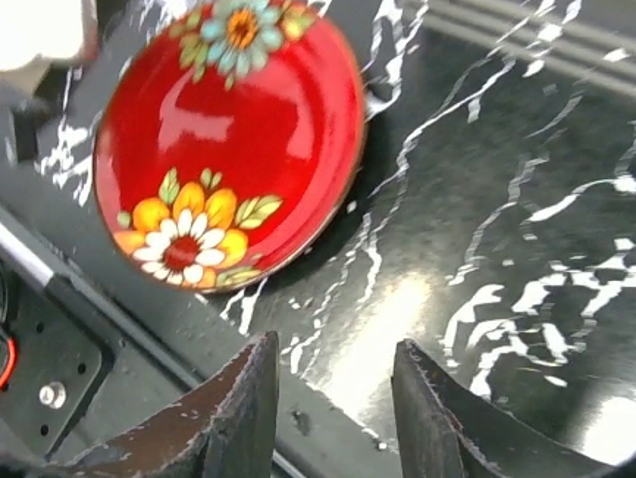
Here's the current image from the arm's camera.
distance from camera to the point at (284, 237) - 10.9 in.
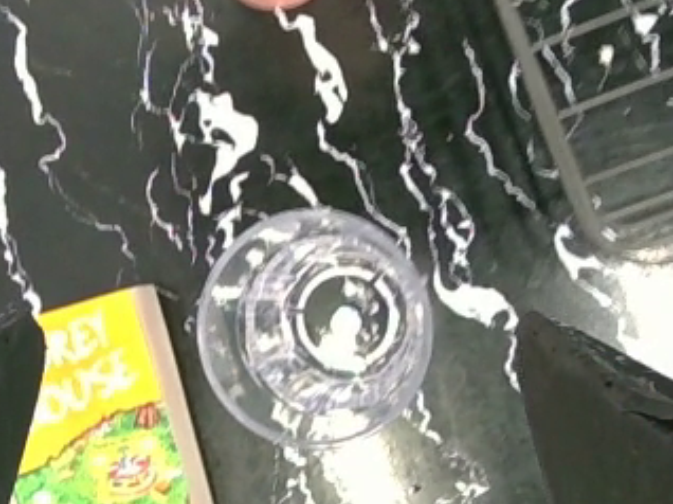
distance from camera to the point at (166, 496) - 14.3 in.
